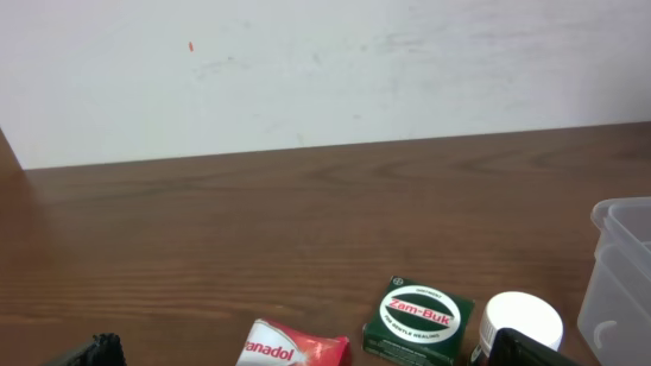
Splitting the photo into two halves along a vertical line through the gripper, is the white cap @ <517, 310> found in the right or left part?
right

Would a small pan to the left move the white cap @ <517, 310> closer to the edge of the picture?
yes

